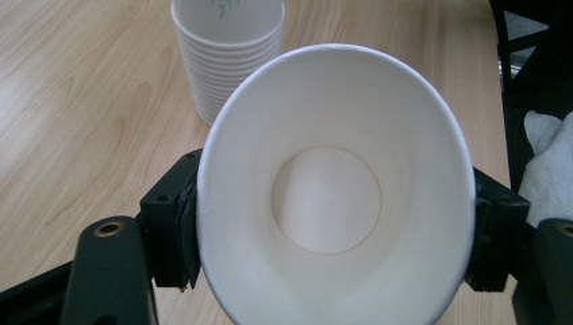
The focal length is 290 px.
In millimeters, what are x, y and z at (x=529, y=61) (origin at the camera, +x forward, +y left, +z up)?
(349, -293, 120)

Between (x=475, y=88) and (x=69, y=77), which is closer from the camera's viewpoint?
(x=69, y=77)

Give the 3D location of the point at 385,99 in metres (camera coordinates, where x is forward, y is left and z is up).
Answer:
(0.084, -0.029, 0.018)

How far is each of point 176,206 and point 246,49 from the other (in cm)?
13.8

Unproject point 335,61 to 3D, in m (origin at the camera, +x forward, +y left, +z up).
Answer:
(0.081, -0.014, 0.028)

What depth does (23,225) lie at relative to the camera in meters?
0.206

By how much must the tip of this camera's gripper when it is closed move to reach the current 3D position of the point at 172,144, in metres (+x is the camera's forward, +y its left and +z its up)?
(0.135, 0.106, 0.022)

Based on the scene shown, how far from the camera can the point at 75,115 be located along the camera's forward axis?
0.819 ft

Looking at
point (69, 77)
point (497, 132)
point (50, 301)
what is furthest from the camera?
point (497, 132)

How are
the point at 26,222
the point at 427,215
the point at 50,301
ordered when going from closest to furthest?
the point at 50,301, the point at 427,215, the point at 26,222

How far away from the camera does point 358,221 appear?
0.359 feet

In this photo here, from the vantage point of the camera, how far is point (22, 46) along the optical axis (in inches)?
10.92

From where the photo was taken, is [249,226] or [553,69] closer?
[249,226]

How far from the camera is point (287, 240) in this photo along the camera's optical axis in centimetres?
10.8

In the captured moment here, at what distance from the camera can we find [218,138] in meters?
0.076

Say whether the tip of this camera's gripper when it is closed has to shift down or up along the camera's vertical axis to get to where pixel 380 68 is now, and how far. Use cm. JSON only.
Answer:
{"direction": "up", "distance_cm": 3.2}

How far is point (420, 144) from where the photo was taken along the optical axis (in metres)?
0.081

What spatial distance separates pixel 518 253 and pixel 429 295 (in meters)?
0.022

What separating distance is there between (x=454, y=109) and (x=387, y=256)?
27.4 cm

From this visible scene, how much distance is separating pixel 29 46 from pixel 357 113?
0.340 metres

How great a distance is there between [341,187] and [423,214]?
35mm

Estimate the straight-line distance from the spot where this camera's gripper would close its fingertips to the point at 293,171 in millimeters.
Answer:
8

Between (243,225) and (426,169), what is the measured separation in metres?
0.055

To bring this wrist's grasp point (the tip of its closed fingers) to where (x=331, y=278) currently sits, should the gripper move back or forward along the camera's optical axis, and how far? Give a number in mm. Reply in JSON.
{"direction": "back", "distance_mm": 22}

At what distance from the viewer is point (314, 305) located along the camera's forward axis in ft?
0.260

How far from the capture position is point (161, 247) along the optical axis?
6.8 centimetres

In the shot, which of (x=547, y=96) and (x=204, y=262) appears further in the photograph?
(x=547, y=96)
